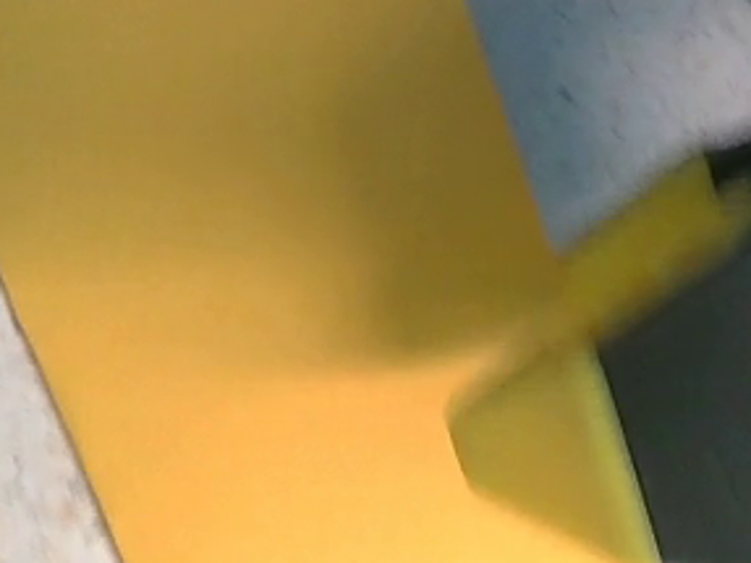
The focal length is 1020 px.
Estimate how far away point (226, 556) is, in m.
0.19
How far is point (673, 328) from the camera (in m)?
0.14
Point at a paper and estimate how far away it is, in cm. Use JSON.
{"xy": [210, 98], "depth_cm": 18.9}
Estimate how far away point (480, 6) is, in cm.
25.7
